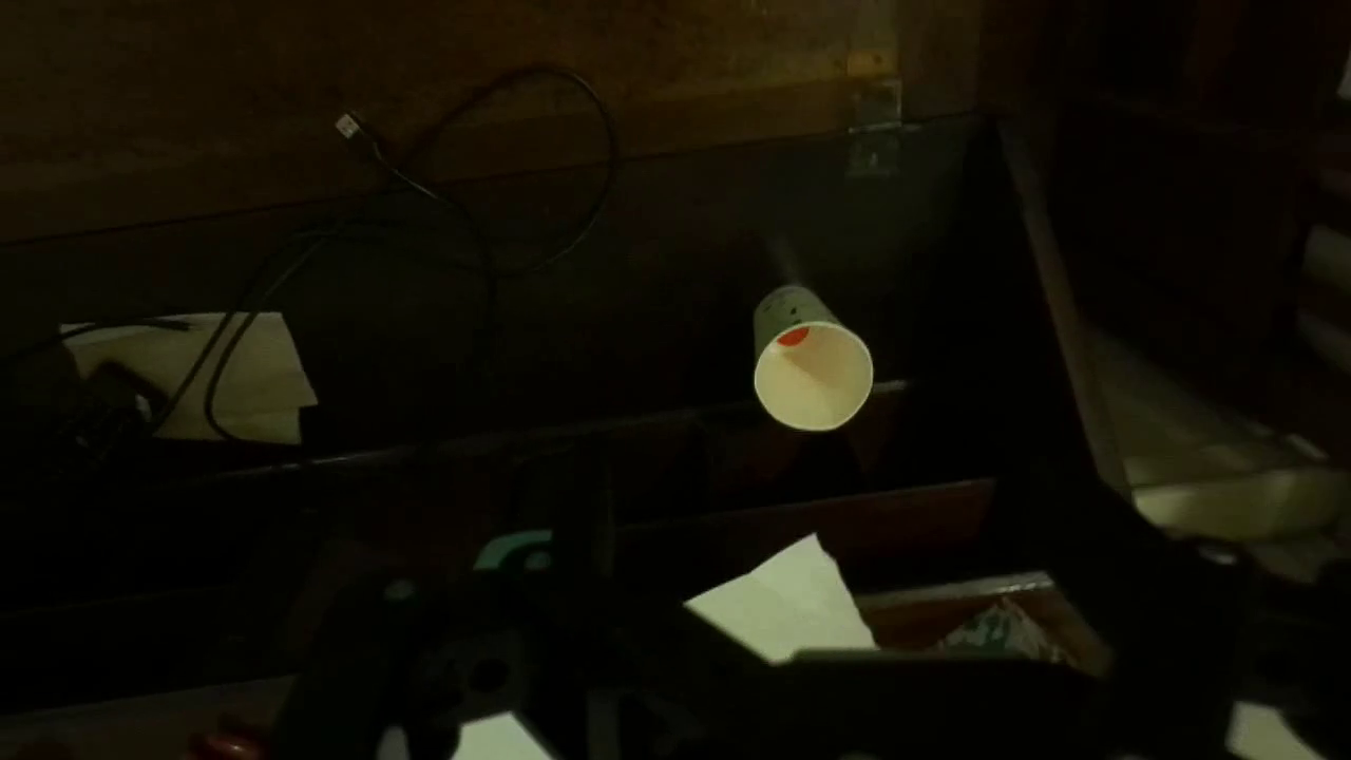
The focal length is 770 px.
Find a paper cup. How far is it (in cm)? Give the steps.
Location: (814, 360)
Opposite edges: (753, 316), (854, 414)
Size in pixels = sqrt((854 - 753)^2 + (414 - 316)^2) = 141 px
True size ≈ 11.3 cm
Depth = focal length * true size / size in pixels = 770 * 11.3 / 141 = 61.7 cm
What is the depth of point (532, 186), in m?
0.59
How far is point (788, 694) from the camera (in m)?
0.08
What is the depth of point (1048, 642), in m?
0.46
